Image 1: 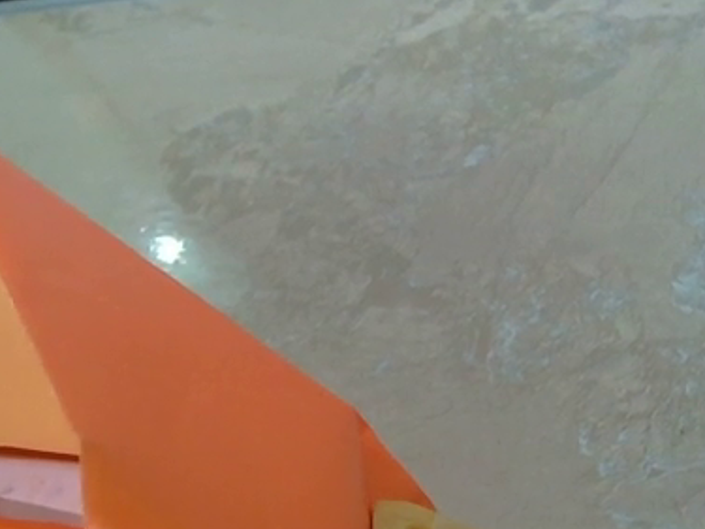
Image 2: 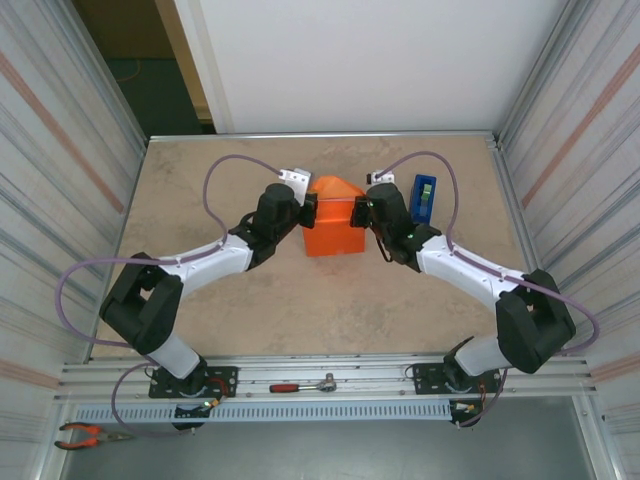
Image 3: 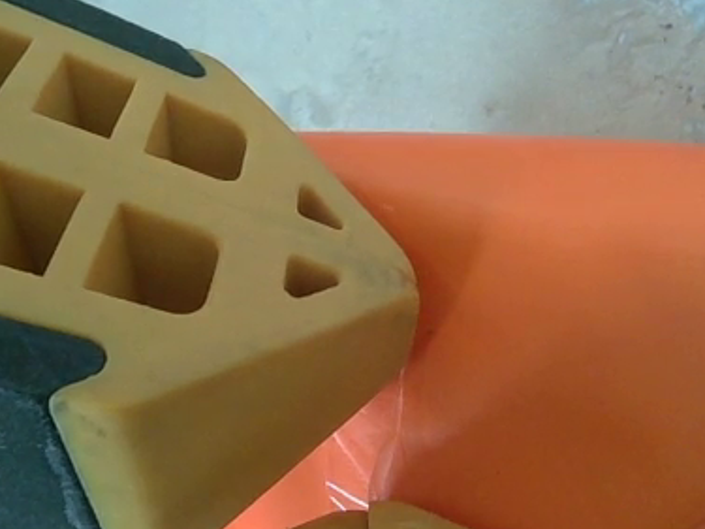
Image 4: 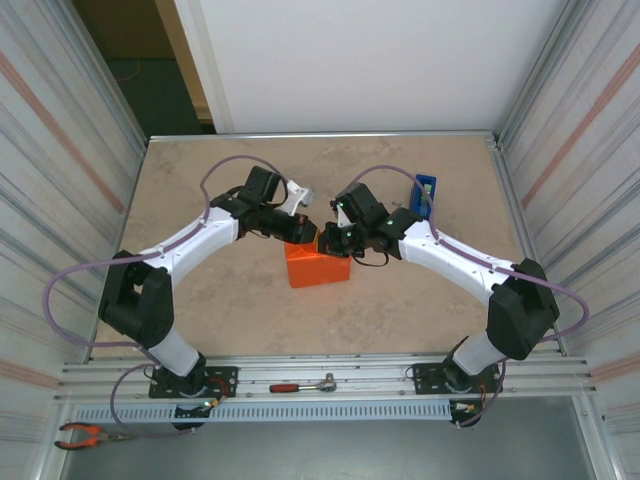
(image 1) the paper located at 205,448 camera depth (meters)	0.069
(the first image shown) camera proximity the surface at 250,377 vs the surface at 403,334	surface at 250,377
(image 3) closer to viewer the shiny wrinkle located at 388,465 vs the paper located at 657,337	paper
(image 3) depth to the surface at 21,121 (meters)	0.069
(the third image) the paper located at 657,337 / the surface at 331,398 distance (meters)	0.033
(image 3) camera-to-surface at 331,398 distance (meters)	0.077
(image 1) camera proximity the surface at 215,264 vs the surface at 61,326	surface at 61,326
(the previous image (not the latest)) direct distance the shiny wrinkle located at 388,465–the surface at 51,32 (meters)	0.062
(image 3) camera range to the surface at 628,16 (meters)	0.215
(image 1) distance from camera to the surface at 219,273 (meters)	0.363
